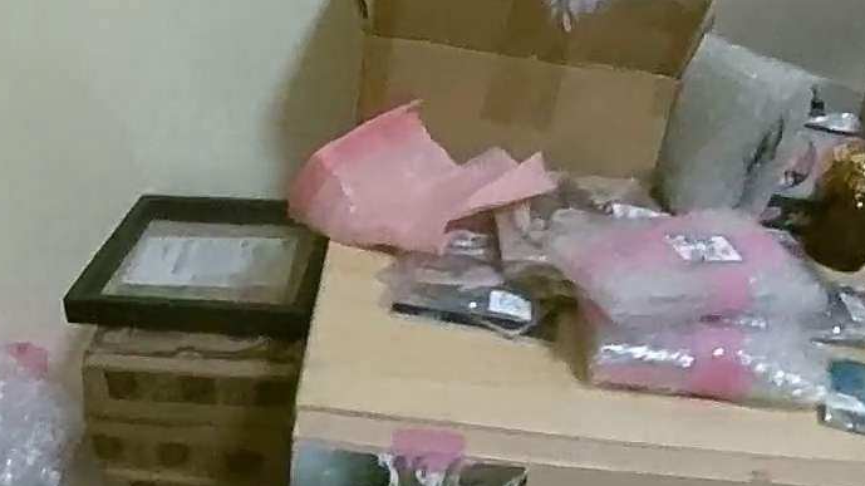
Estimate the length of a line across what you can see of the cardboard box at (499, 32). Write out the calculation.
Actual size ≈ 19.9 cm
Edge pixels: (361, 7), (685, 66)
Size in pixels = sqrt((685 - 361)^2 + (66 - 7)^2) = 329 px
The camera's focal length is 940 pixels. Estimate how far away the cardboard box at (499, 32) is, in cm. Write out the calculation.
Depth = focal length * actual size / size in pixels = 940 * 19.9 / 329 = 56.9 cm
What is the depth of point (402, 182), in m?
0.53
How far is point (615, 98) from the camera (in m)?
0.57
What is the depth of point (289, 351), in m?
0.61
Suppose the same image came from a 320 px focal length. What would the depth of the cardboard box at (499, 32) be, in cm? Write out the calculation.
Depth = focal length * actual size / size in pixels = 320 * 19.9 / 329 = 19.4 cm
